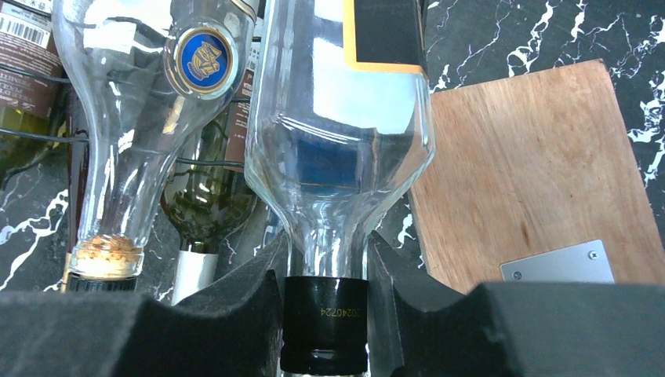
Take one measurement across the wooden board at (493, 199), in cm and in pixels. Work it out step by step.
Real size ≈ 22.4 cm
Edge pixels: (414, 216), (638, 170)
Apparent size = √((638 − 414)² + (216 − 170)²) = 229 px
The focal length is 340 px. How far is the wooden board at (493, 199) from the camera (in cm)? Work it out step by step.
Distance = focal length × real size / apparent size = 340 × 22.4 / 229 = 33.3 cm
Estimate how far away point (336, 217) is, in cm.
11.7
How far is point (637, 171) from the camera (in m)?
0.324
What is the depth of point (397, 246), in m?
0.324
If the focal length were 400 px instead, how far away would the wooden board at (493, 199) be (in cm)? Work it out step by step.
Distance = focal length × real size / apparent size = 400 × 22.4 / 229 = 39.1 cm
